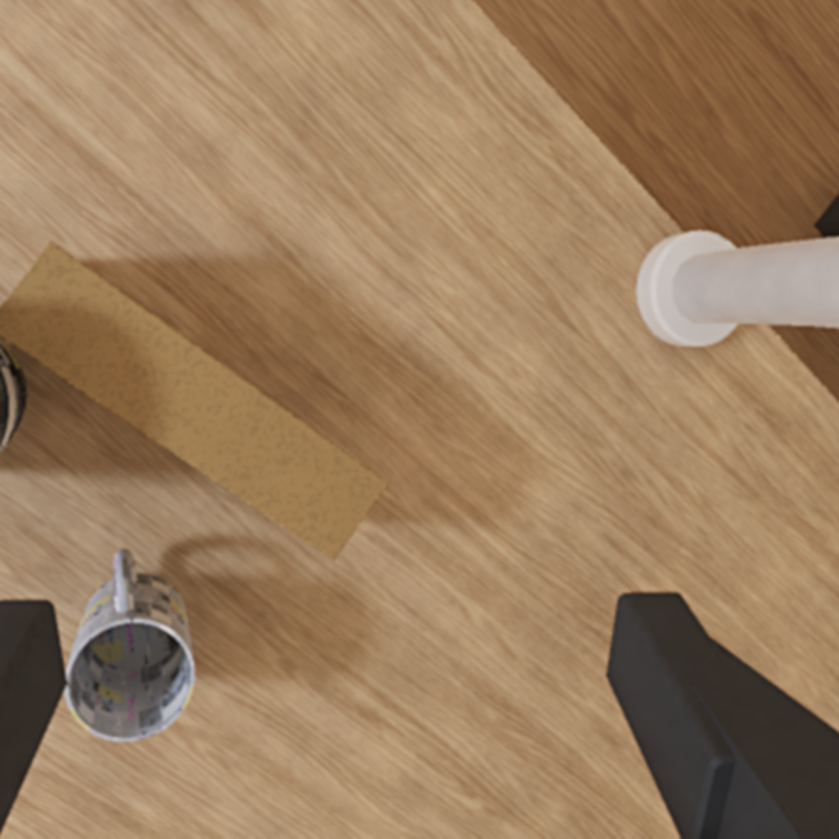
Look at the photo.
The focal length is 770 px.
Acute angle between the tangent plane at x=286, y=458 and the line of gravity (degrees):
90
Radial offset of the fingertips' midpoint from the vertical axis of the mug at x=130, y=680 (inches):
6.3
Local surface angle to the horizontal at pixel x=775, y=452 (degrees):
0
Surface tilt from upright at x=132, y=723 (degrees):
0
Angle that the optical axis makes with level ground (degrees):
70
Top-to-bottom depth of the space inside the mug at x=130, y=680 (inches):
3.6
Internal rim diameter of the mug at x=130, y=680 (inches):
2.7
